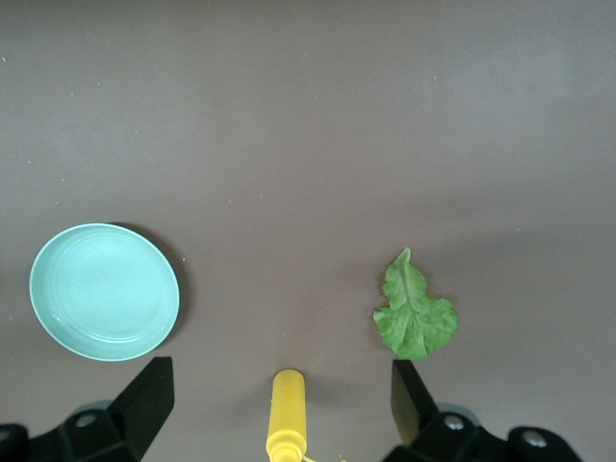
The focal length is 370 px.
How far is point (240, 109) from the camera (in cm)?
48.5
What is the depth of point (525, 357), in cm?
57.8
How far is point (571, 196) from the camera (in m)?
0.53
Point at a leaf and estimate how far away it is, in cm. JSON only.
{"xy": [416, 324], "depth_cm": 54.8}
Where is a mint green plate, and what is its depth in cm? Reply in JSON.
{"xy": [106, 293], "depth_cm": 52.4}
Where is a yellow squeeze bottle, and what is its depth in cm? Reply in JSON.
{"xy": [285, 445], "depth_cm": 42.1}
